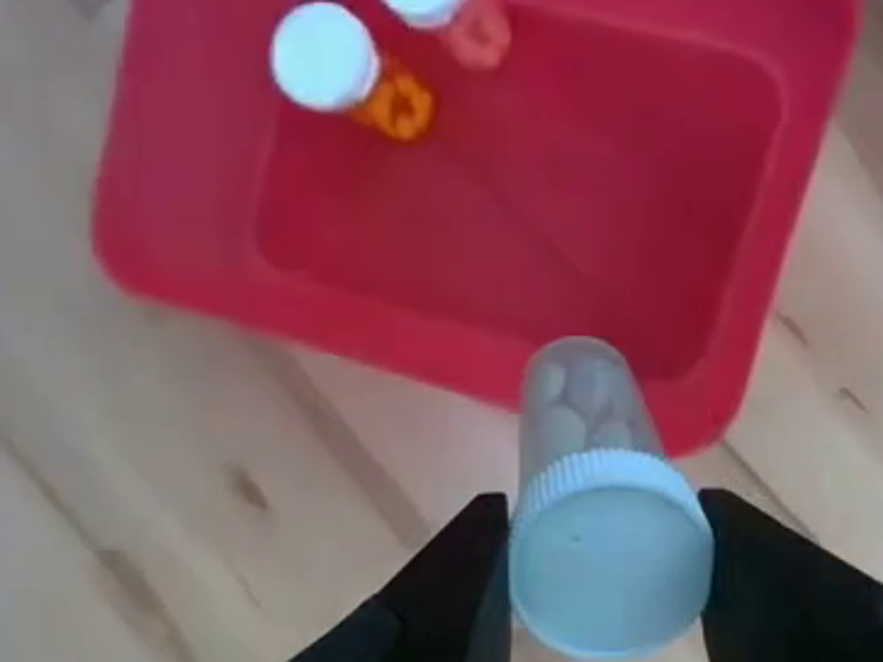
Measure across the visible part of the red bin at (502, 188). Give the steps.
True size ≈ 18.5 cm
Edge pixels: (125, 26), (795, 222)
Size in pixels = √((795 − 125)² + (222 − 26)²) = 698 px
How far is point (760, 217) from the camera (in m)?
0.245
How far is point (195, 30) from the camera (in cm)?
23.1
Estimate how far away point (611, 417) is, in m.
0.114
